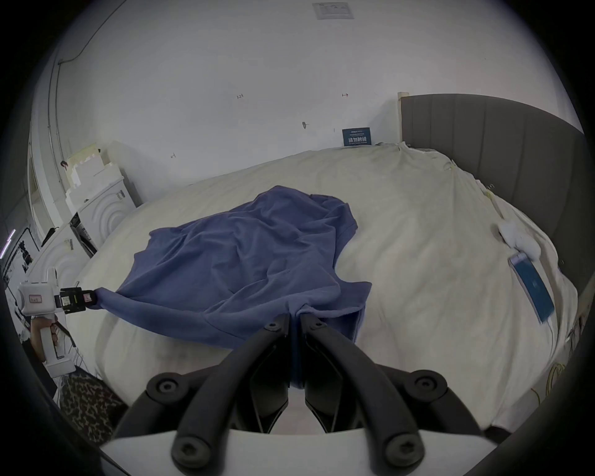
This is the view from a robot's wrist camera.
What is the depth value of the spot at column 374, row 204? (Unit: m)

0.370

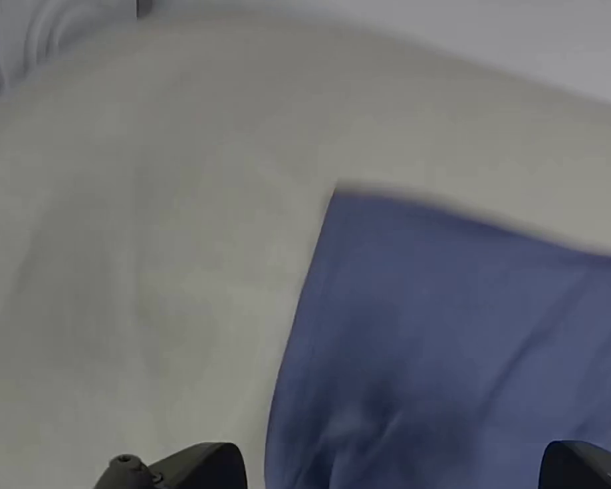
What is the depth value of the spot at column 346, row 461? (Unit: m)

0.198

